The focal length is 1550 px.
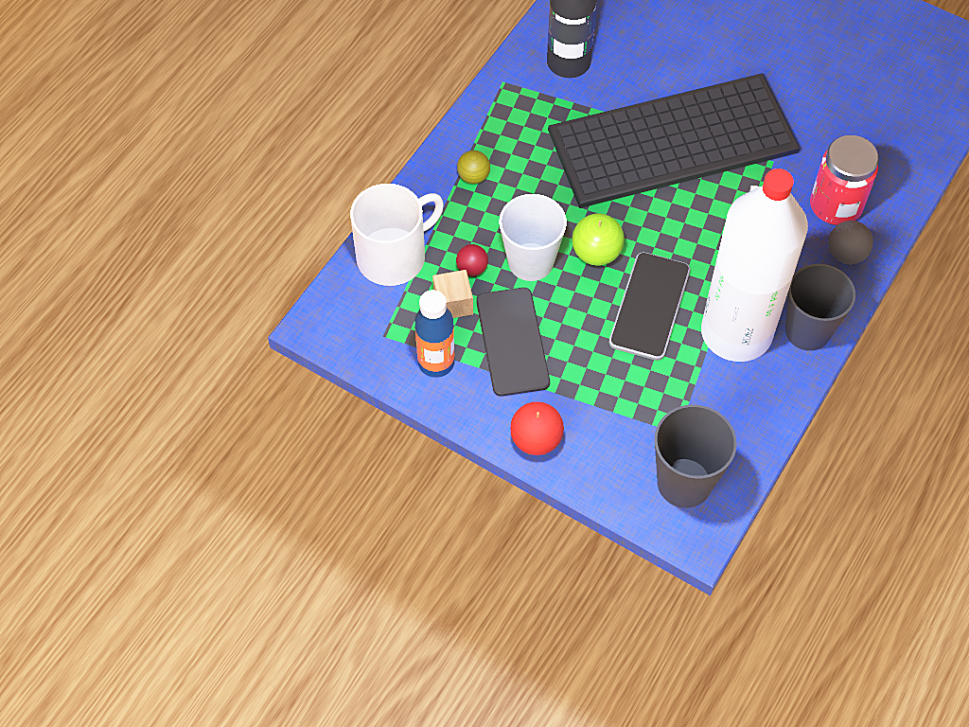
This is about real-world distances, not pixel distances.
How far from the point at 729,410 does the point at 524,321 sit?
269mm

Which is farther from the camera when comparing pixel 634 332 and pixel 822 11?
pixel 822 11

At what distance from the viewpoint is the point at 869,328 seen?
9.201ft

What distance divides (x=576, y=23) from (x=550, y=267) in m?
0.329

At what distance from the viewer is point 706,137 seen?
6.621 ft

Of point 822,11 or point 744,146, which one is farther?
point 822,11

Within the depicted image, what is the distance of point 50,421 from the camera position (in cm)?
271.6

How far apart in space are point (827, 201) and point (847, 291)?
0.155 meters

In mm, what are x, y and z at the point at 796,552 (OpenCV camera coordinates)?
(521, 315, 2595)

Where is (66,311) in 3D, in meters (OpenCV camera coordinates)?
(-0.759, -0.094, 2.824)

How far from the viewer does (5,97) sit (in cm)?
306.3

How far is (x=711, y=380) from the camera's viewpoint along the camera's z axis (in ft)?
6.116

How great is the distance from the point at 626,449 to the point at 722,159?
1.415ft

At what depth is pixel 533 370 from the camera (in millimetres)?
1861

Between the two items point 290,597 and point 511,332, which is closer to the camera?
point 511,332

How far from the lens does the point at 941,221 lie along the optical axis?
2918mm

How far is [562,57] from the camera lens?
2.054 m
